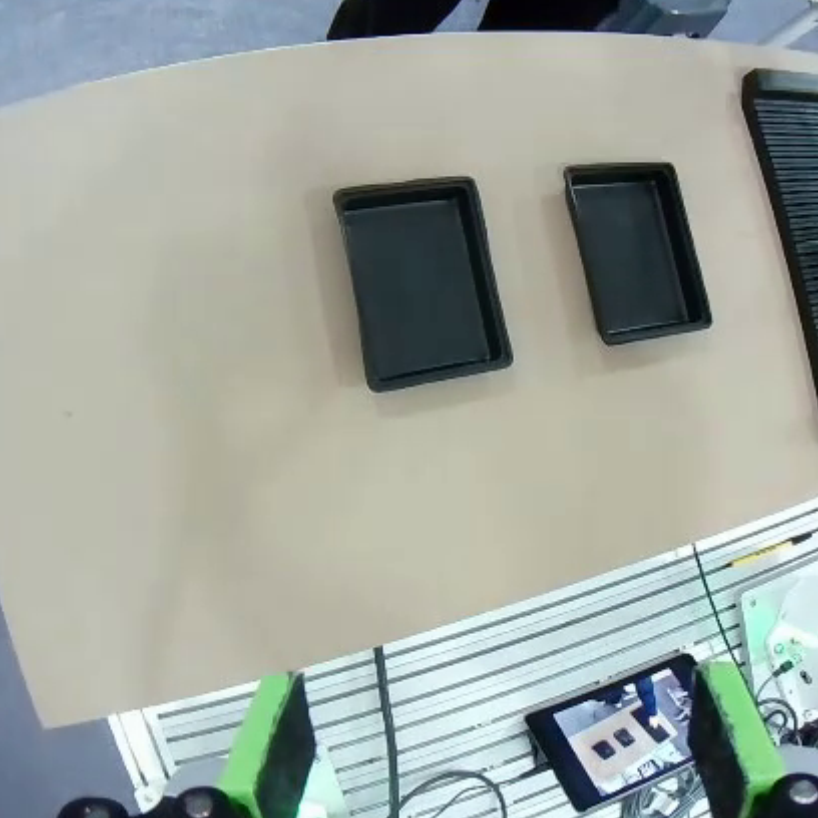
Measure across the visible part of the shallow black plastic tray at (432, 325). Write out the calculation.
Actual size ≈ 13.0 cm
Edge pixels: (354, 292), (490, 267)
Apparent size = √((490 − 354)² + (292 − 267)²) = 138 px
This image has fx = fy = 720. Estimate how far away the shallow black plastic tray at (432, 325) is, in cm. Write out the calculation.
Depth = focal length × actual size ÷ apparent size = 720 × 13.0 ÷ 138 = 67.8 cm
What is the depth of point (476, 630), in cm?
83.4
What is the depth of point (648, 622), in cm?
91.1
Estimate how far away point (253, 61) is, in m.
0.61
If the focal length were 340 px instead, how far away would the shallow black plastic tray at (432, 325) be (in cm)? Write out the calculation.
Depth = focal length × actual size ÷ apparent size = 340 × 13.0 ÷ 138 = 32.0 cm
